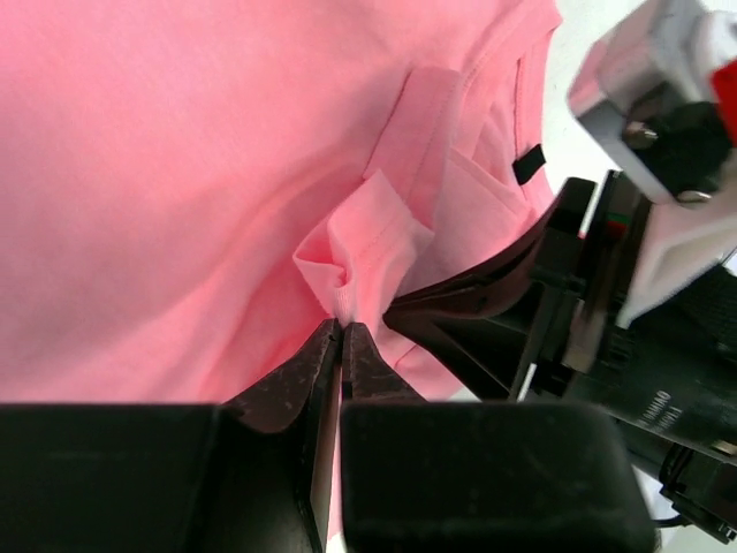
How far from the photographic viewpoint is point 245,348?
205mm

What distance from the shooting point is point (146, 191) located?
162 mm

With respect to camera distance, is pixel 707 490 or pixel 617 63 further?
pixel 707 490

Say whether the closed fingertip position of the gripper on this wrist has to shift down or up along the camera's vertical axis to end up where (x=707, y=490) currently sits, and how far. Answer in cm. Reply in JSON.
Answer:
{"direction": "down", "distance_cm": 15.6}

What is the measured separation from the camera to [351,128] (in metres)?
0.198

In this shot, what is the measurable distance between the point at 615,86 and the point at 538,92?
17.5cm

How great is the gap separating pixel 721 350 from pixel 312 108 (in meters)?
0.167

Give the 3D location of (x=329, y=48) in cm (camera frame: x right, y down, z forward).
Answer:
(-1.2, -9.4, 18.1)

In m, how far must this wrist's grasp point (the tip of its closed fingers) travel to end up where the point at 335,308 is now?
0.009

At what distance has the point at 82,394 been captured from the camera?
0.172 meters

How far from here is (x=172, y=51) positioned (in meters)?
0.152

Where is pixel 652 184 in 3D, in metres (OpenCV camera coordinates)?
(0.071, -0.023, 0.108)

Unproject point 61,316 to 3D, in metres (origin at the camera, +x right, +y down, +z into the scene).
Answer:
(-0.106, 0.013, 0.159)

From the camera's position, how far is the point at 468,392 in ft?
1.008

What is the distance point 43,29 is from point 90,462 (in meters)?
0.152

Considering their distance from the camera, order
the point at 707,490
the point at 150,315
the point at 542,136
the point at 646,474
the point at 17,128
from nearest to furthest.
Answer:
1. the point at 17,128
2. the point at 150,315
3. the point at 542,136
4. the point at 707,490
5. the point at 646,474

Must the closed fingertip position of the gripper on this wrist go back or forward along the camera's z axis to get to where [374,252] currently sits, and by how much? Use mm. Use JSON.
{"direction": "forward", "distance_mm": 41}

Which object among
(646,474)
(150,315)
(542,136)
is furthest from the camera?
(646,474)

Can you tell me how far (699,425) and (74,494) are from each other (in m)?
0.174

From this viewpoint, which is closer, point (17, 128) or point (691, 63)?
point (691, 63)

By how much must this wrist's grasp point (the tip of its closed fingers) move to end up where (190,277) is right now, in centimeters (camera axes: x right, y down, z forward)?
(-6.2, -1.8, 3.1)

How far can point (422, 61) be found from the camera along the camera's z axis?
207mm

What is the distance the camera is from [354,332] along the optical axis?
5.12 inches

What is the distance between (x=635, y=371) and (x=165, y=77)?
0.183 m

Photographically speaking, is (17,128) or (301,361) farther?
(17,128)

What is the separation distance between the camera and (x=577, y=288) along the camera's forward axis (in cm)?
13.8

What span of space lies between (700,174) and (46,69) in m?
0.180
